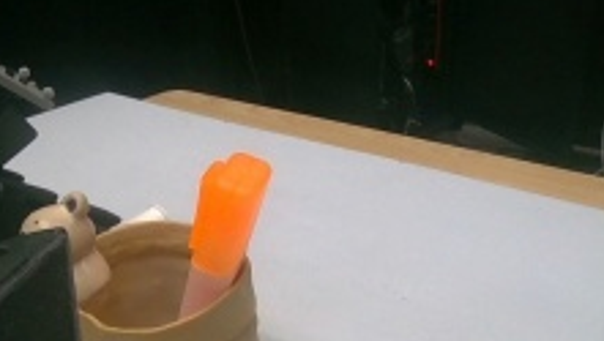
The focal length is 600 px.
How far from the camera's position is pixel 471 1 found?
1.965m

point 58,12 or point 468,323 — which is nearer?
point 468,323

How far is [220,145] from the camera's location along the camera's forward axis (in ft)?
1.788

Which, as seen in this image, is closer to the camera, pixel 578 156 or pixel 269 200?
pixel 269 200

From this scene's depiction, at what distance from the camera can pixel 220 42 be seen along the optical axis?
156.5 cm

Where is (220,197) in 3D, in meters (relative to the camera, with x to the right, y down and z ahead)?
(-0.026, 0.009, 0.188)

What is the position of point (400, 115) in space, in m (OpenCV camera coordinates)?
(0.335, -0.184, 2.062)

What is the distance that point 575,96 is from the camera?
5.613ft

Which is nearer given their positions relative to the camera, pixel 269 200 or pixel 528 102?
pixel 269 200

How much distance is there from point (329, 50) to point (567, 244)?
1277 mm

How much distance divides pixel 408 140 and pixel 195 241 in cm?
40.2

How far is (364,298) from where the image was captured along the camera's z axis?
1.058 feet

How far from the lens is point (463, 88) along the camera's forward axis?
2106mm

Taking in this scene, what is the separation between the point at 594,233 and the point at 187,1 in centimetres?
129.0

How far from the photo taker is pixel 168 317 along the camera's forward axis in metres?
0.267

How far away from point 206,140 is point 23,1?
2.689 feet

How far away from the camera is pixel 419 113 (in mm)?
2138

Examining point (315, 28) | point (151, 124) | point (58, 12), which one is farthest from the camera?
point (315, 28)

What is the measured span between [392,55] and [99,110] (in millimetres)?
1454

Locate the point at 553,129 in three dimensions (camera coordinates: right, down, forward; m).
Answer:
(0.751, -0.120, 1.804)

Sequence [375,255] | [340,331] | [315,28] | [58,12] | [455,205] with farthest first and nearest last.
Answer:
[315,28] > [58,12] > [455,205] > [375,255] > [340,331]

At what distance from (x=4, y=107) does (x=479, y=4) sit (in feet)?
6.144

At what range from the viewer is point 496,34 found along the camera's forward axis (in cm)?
191.1
